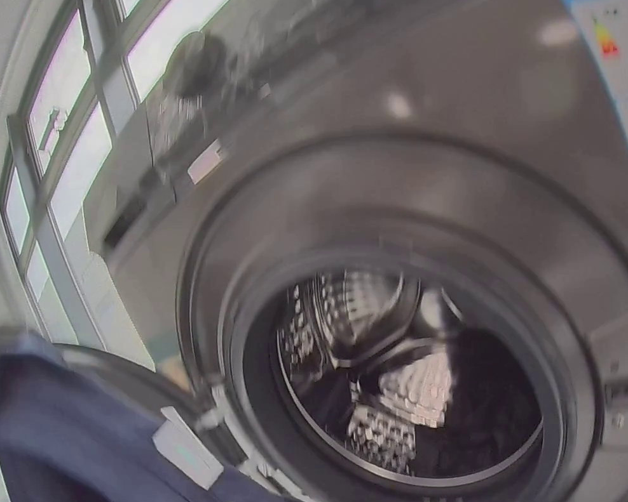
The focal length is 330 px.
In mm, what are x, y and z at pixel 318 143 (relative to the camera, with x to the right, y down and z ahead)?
(2, -73, 227)

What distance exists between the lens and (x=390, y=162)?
20.5cm

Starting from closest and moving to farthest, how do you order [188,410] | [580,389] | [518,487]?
[580,389] → [518,487] → [188,410]

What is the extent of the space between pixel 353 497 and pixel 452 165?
36.7cm

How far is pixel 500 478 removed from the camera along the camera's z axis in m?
0.246

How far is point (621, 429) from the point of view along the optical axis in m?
0.139

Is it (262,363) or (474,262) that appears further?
(262,363)

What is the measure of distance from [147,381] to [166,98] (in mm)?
282

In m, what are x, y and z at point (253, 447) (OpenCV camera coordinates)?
(-0.082, 0.234, 0.356)

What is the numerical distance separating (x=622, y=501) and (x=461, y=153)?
0.940 ft

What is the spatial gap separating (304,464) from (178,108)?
15.49 inches

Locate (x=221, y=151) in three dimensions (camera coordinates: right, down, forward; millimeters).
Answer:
(-74, -81, 269)

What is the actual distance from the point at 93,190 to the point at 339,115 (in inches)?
14.06

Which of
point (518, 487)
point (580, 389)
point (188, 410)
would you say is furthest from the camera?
point (188, 410)

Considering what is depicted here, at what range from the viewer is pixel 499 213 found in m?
0.176

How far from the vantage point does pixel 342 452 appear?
37.2 cm

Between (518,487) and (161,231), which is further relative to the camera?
(161,231)

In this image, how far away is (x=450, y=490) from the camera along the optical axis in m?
0.284

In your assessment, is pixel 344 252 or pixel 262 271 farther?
pixel 262 271

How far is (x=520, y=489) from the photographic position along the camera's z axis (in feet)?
0.667

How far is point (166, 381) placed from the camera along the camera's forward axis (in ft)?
1.124

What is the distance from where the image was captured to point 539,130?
0.153m

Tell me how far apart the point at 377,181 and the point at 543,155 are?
3.92 inches
